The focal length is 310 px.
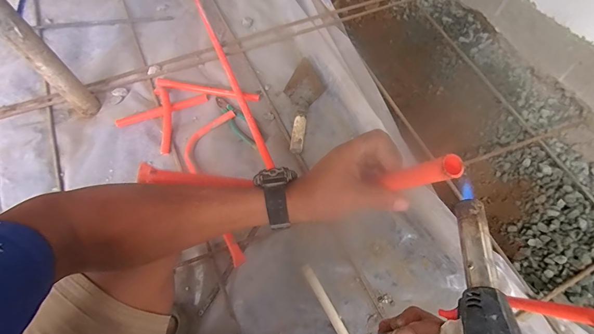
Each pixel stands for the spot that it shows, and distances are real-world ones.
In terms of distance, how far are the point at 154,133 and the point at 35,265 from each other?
0.661 m

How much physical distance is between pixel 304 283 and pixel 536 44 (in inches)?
37.84

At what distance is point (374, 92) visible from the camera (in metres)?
0.887

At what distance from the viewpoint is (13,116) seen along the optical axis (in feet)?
2.920

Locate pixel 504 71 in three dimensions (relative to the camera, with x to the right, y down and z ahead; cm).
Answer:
(66.0, -30.4, 97.2)

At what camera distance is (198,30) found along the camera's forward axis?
3.328ft

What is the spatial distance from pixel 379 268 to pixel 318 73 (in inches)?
22.96

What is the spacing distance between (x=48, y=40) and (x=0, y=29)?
17.91 inches

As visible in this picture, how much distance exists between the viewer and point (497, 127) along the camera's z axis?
0.856 metres

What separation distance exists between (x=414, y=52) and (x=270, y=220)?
36.38 inches

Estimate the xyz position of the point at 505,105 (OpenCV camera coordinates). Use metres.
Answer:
(0.607, -0.178, 0.890)

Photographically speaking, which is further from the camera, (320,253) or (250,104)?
(250,104)

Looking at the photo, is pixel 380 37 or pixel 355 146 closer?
pixel 355 146

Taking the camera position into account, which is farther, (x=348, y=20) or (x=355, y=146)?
(x=348, y=20)

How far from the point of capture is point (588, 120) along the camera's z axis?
0.858 m

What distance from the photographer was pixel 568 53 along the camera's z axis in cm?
83.5

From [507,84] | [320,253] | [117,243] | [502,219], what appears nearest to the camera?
[117,243]

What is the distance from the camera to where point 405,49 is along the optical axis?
104.6 cm

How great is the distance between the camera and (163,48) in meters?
0.992

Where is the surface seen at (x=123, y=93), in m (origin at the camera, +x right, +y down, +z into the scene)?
(-0.528, -0.222, 0.929)

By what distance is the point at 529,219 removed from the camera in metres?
0.758

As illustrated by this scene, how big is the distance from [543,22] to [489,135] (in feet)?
1.205

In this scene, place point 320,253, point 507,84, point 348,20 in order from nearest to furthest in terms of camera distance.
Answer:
point 320,253, point 507,84, point 348,20
